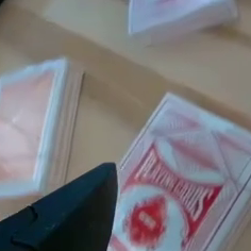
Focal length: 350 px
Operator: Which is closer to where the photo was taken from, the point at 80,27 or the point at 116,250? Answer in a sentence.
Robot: Of the point at 116,250 and the point at 80,27, the one nearer the lens is the point at 116,250.
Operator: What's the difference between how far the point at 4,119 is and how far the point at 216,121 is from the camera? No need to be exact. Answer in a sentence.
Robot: Seen from the camera, the point at 4,119 lies further off than the point at 216,121 by about 8 centimeters.
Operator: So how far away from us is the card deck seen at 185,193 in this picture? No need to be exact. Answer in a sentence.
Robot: The distance between the lens and the card deck seen at 185,193 is 15 centimeters.
